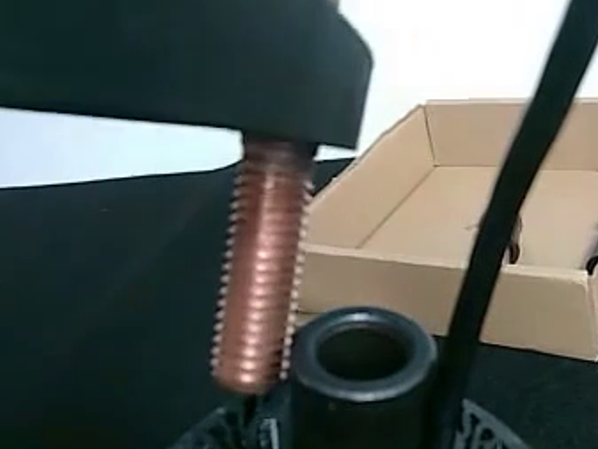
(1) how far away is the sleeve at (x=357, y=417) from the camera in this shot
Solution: From the viewpoint of this photo, the sleeve at (x=357, y=417) is 0.101 metres away.
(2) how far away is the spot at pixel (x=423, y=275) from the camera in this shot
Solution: From the viewpoint of this photo, the spot at pixel (x=423, y=275) is 0.319 metres away.
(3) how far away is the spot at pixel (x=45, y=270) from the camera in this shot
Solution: From the viewpoint of this photo, the spot at pixel (x=45, y=270) is 0.506 metres away.
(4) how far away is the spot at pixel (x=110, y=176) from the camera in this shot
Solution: From the viewpoint of this photo, the spot at pixel (x=110, y=176) is 0.622 metres away.
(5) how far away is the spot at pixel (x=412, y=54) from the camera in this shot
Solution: From the viewpoint of this photo, the spot at pixel (x=412, y=54) is 0.489 metres away.
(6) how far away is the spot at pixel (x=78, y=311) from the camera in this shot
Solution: From the viewpoint of this photo, the spot at pixel (x=78, y=311) is 0.445 metres away.
